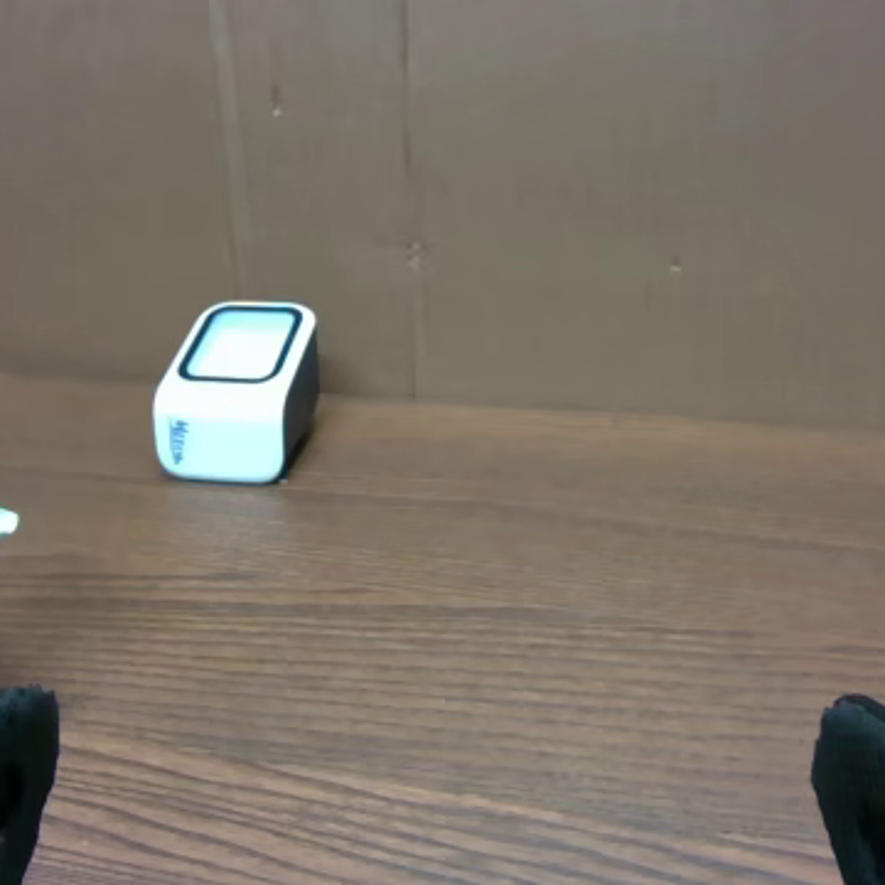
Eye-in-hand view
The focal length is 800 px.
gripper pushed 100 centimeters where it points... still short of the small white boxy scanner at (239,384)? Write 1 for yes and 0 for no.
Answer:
0
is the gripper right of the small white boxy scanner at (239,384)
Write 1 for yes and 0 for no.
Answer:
1
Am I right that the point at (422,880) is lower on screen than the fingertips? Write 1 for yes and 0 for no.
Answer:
1
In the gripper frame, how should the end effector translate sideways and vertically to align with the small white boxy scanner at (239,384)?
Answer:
13.2 centimeters left and 11.3 centimeters down
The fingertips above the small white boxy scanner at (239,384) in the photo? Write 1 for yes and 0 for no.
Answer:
0
